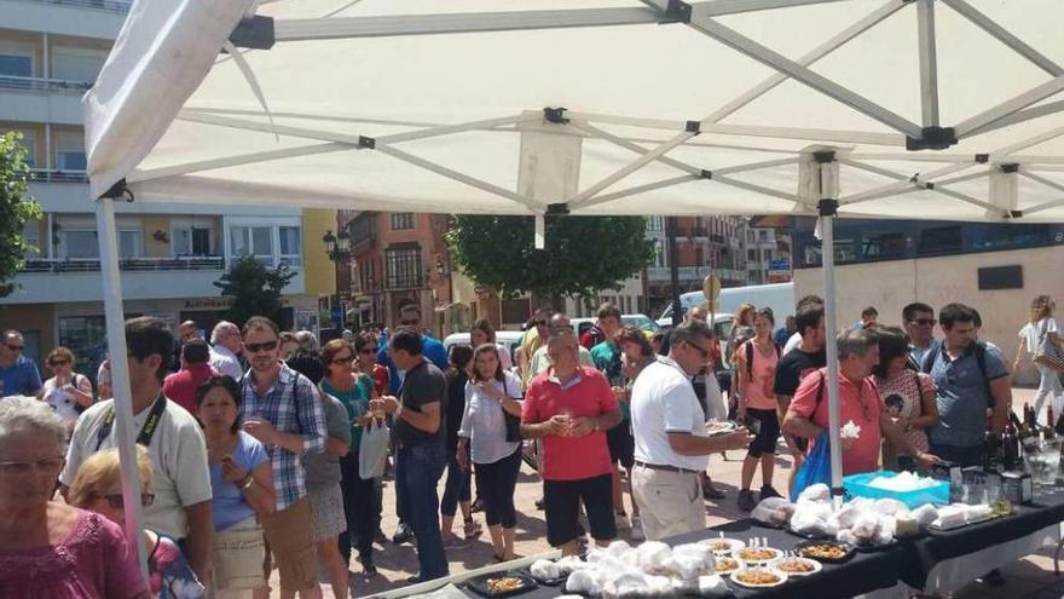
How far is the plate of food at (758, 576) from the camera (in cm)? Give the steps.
Edge pixels: (729, 579), (787, 575)
True size ≈ 22.7 cm
Size in pixels = √((787 - 729)² + (579 - 575)²) = 58 px
Focal length ≈ 860 px
Depth = focal length × true size / size in pixels = 860 × 22.7 / 58 = 336.6 cm
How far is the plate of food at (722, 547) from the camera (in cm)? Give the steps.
Edge pixels: (699, 544), (746, 544)
True size ≈ 20.5 cm
Size in pixels = 746 - 699 = 47 px
Depth = focal length × true size / size in pixels = 860 × 20.5 / 47 = 375.1 cm
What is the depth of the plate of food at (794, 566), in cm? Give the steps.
Edge pixels: (772, 566), (821, 566)
True size ≈ 20.3 cm
Size in pixels = 821 - 772 = 49 px
Depth = focal length × true size / size in pixels = 860 × 20.3 / 49 = 356.3 cm
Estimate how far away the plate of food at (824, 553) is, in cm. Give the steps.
Edge pixels: (795, 551), (853, 553)
True size ≈ 25.0 cm
Size in pixels = √((853 - 795)² + (553 - 551)²) = 58 px
Depth = focal length × true size / size in pixels = 860 × 25.0 / 58 = 370.7 cm
